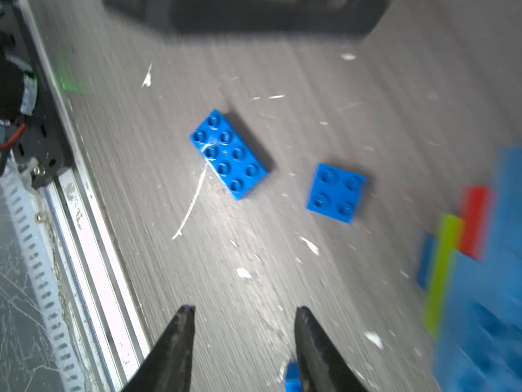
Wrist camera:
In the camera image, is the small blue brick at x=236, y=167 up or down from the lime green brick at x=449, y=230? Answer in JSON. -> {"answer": "up"}
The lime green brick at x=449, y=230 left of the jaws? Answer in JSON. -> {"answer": false}
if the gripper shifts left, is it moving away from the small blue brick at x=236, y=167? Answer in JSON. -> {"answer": false}
